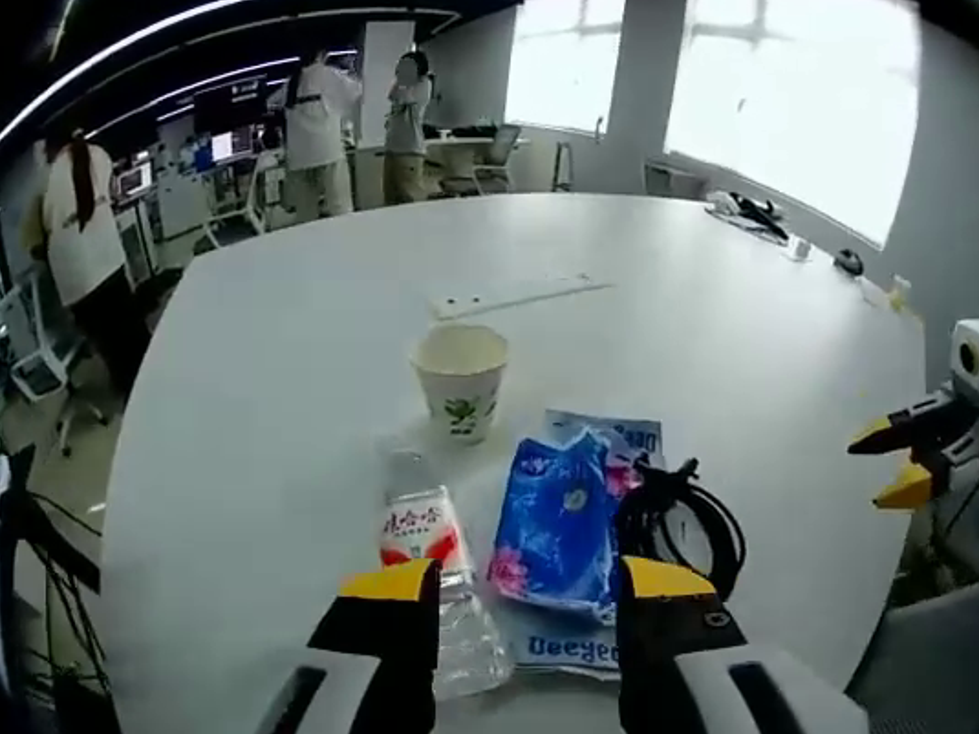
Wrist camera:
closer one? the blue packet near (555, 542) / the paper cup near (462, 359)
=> the blue packet
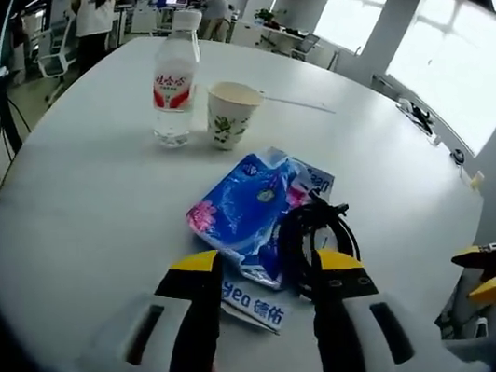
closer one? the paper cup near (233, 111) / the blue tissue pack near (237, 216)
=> the blue tissue pack
